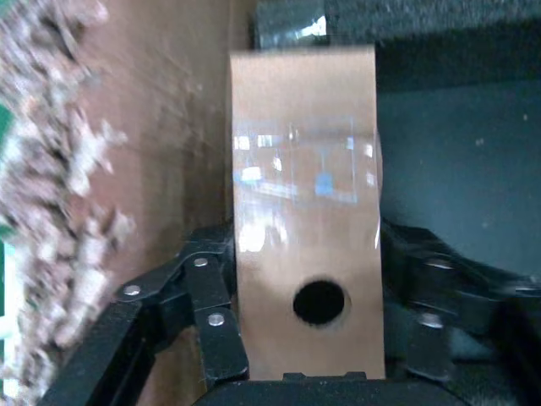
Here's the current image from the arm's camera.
The box seen at <461, 194> lies at roughly 265 mm from the camera.
The distance from the spot at <437, 226> to the box seen at <461, 194> is 29 mm.
Comparing the spot at <146, 291> and the spot at <515, 209>, the smaller distance from the camera belongs to the spot at <146, 291>.
Seen from the camera, the spot at <524, 107> lies at a depth of 255 mm.
Comparing the spot at <424, 150> with the spot at <252, 123>, the nearer to the camera is the spot at <252, 123>.
